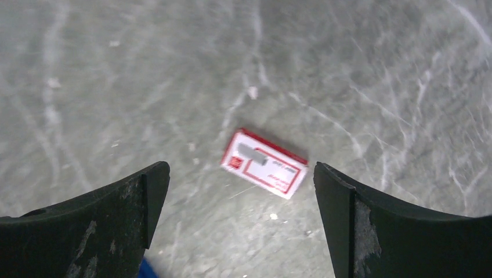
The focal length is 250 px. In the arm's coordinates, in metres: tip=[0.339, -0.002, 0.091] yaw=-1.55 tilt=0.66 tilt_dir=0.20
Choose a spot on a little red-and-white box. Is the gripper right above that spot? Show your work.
Little red-and-white box: at (257, 160)
Going straight down, the gripper lands at: (255, 141)
Error right in the picture ≈ 0.002 m
Error up in the picture ≈ -0.017 m
Picture right, in the arm's axes = (cos(yaw), sin(yaw)) = (cos(-1.55), sin(-1.55)) = (0.021, -1.000)
Picture up, in the arm's axes = (-sin(yaw), cos(yaw)) = (1.000, 0.021)
Move = error right · picture right + error up · picture up = 0.002 · (0.021, -1.000) + (-0.017) · (1.000, 0.021) = (-0.017, -0.002) m
Goal = tip + move = (0.339, -0.002) + (-0.017, -0.002) = (0.322, -0.004) m
Length of the move = √((-0.017)² + (-0.002)²) = 0.017 m
Lined up (within 0.02 m)? 0.017 < 0.02, so yes
